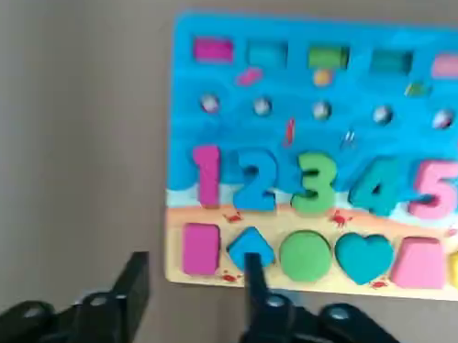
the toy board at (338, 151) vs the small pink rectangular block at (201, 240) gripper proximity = small pink rectangular block
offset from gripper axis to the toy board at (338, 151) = right: 85 mm, up: 43 mm
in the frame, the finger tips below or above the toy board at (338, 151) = below
